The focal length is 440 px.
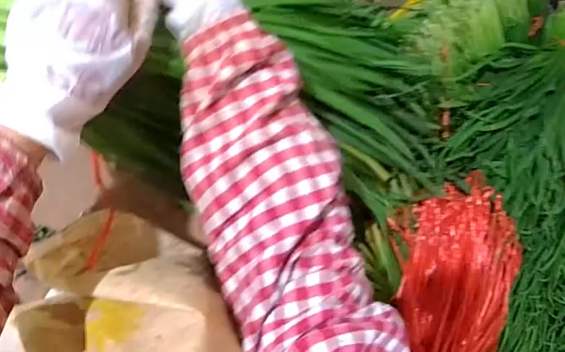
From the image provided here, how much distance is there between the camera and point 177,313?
25.6cm

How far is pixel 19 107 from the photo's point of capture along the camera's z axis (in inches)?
8.48

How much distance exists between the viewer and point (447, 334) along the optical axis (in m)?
0.55

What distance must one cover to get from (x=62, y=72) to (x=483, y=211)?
0.52 metres

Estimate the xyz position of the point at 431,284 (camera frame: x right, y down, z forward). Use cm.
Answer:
(20.6, 13.4, 55.2)

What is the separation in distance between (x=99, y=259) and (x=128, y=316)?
63 mm

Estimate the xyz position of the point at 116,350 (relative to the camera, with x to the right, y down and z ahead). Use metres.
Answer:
(-0.094, 0.105, 0.234)

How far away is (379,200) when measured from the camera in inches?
20.52

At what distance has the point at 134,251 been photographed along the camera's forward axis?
32.3cm

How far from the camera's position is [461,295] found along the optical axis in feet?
1.80

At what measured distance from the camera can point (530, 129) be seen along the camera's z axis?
61.7cm

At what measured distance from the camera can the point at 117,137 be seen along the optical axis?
1.084 feet

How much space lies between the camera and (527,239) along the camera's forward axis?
65.8cm

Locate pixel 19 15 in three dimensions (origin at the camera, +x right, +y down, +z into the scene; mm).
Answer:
(-159, -108, 231)

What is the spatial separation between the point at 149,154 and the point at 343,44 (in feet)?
0.66
